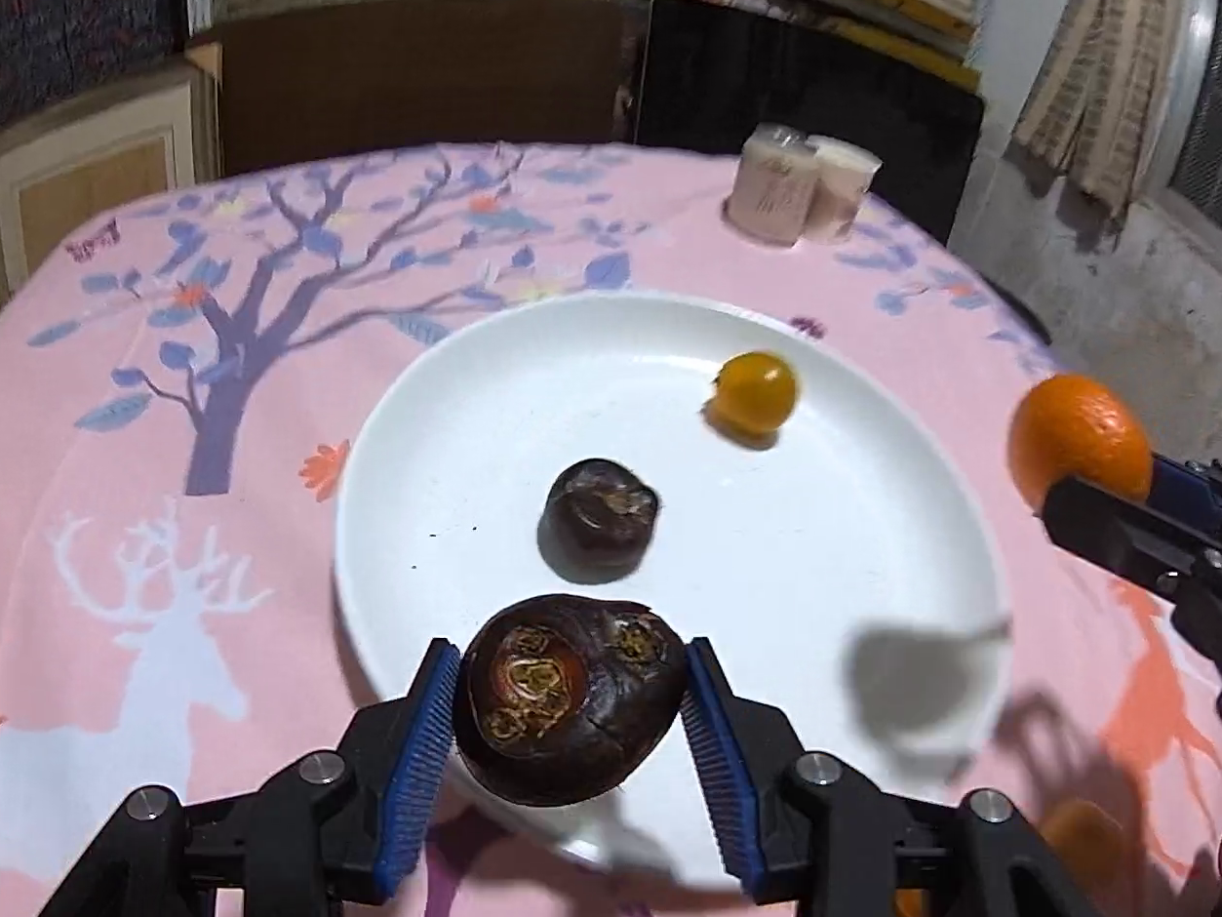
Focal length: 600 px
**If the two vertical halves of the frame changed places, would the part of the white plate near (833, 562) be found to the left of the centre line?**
Yes

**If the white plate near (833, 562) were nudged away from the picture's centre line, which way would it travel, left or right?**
Right

